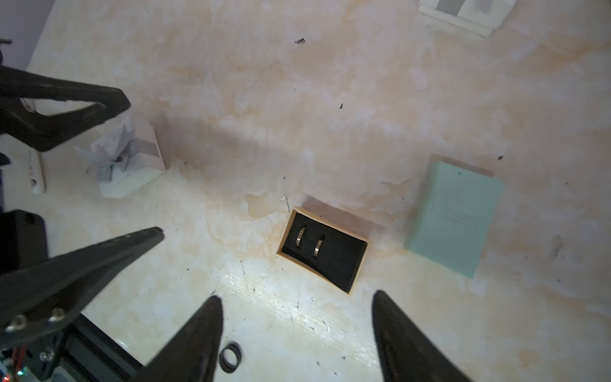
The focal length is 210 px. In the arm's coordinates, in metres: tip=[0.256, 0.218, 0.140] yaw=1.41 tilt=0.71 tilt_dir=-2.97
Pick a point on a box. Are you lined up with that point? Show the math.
Box: at (336, 264)
Spot straight below the gripper: (331, 267)
Error right in the picture ≈ 0.005 m
Error up in the picture ≈ 0.002 m
Picture right, in the arm's axes = (cos(yaw), sin(yaw)) = (cos(1.41), sin(1.41)) = (0.160, 0.987)
Picture up, in the arm's axes = (-sin(yaw), cos(yaw)) = (-0.987, 0.160)
Move = error right · picture right + error up · picture up = 0.005 · (0.160, 0.987) + 0.002 · (-0.987, 0.160) = (-0.001, 0.005) m
Target = tip + move = (0.256, 0.218) + (-0.001, 0.005) = (0.255, 0.223) m
Length of the move = √((-0.001)² + 0.005²) = 0.005 m
Lined up (within 0.02 m)? 0.005 < 0.02, so yes
